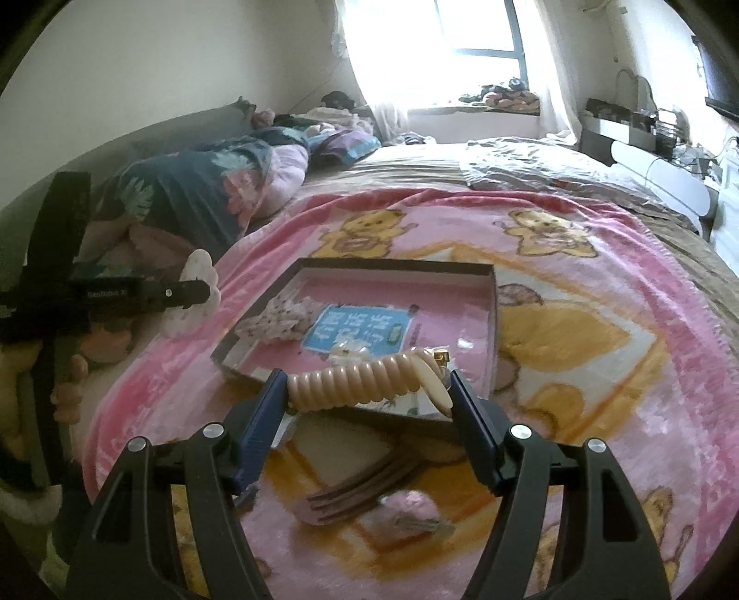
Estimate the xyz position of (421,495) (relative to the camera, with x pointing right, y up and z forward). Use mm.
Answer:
(38, -133, 160)

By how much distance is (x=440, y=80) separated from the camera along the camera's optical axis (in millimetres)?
2089

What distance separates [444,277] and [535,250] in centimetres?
19.1

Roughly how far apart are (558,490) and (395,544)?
0.135 meters

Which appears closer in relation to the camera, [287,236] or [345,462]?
[345,462]

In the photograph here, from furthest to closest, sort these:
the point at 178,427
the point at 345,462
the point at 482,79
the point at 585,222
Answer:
the point at 482,79 → the point at 585,222 → the point at 178,427 → the point at 345,462

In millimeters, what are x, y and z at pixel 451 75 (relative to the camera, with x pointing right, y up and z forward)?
(833, 2245, 2035)

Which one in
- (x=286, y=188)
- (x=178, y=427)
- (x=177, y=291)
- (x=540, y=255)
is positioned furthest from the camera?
(x=286, y=188)

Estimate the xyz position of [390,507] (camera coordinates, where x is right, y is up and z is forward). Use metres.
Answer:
(0.016, -0.139, 0.156)

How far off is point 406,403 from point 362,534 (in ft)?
0.425

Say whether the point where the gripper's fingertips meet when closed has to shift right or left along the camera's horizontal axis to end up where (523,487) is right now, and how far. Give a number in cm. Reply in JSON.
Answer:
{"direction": "right", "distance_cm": 3.6}

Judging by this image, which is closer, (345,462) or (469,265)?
(345,462)

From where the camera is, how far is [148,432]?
0.255 meters

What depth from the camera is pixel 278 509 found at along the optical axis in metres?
0.179

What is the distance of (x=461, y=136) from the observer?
7.406 ft

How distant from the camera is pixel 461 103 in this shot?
6.977 feet

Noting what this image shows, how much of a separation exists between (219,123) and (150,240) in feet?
5.038

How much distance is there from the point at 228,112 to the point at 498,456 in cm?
228.9

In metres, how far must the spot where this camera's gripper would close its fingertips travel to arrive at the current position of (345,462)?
0.133

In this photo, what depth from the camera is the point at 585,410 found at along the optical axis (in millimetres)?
195

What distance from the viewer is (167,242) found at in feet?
1.662

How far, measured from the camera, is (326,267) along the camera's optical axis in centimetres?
44.3

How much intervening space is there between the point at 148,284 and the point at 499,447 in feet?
0.649

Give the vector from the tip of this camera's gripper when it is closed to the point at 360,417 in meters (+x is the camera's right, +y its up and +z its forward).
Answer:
(-0.006, -0.063, 0.102)

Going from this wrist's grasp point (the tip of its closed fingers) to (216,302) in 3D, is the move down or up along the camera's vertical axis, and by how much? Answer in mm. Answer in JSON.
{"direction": "up", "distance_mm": 37}

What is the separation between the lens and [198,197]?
1.599 feet

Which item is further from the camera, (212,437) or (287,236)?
(287,236)
